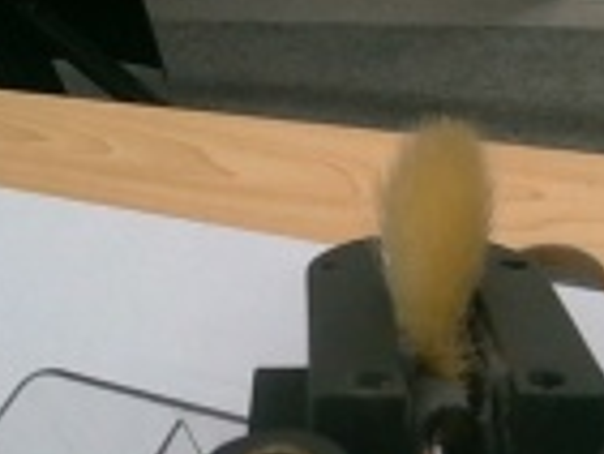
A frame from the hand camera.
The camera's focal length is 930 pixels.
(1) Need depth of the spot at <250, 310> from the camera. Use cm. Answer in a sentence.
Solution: That's 37.6 centimeters.
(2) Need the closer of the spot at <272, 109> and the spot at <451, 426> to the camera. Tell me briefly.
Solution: Going with the spot at <451, 426>.
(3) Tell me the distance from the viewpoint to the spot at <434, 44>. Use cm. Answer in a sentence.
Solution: It's about 172.2 centimeters away.
